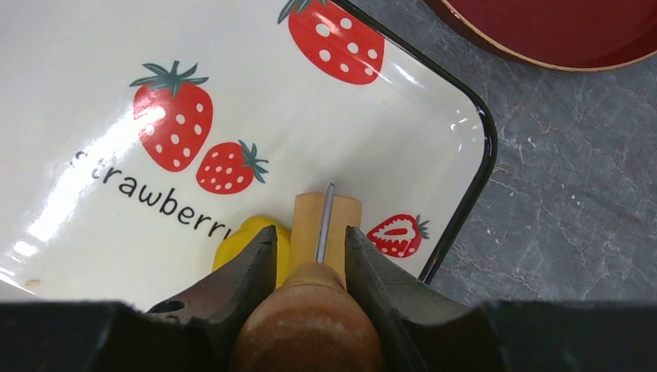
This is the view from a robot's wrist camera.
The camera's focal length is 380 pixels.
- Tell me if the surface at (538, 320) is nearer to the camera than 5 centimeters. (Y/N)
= Y
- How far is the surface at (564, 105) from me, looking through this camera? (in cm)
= 29.4
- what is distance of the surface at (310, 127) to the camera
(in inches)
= 9.7
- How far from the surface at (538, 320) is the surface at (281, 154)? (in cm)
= 21.6
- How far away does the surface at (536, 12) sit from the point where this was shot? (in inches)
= 10.9
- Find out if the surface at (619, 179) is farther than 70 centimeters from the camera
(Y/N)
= N
